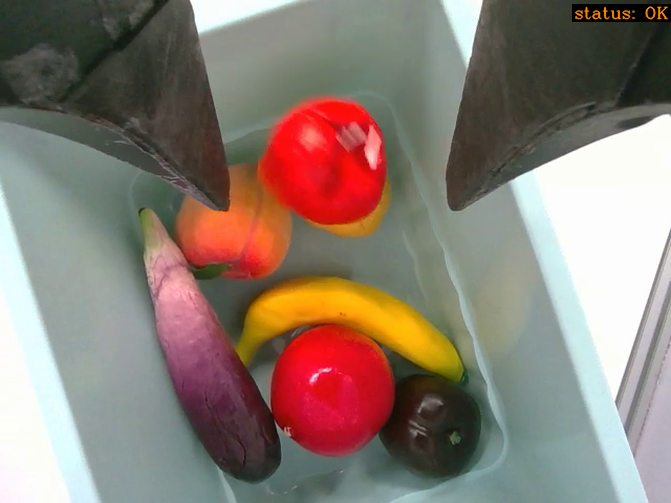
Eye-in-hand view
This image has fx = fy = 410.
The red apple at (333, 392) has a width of 0.075 m.
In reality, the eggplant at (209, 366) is 0.037 m wide.
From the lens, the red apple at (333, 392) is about 0.236 m away.
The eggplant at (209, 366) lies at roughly 0.234 m from the camera.
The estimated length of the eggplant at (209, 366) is 0.151 m.
